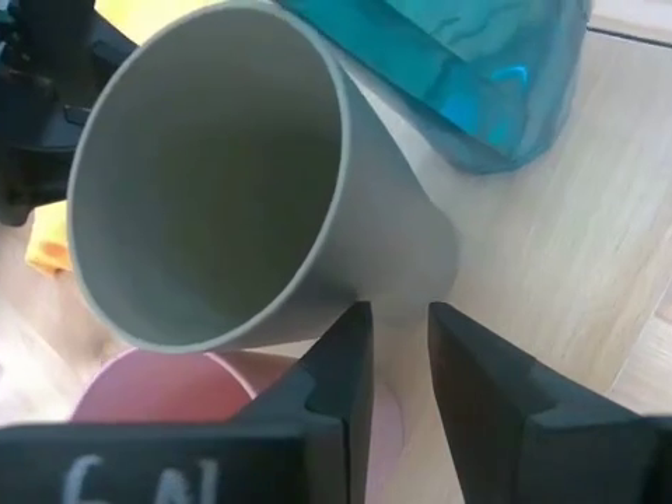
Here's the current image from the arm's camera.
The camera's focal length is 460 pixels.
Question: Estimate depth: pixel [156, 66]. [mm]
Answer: approx. 103mm

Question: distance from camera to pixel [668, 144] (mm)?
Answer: approx. 168mm

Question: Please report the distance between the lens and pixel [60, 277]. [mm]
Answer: approx. 394mm

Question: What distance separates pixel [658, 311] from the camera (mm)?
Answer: approx. 197mm

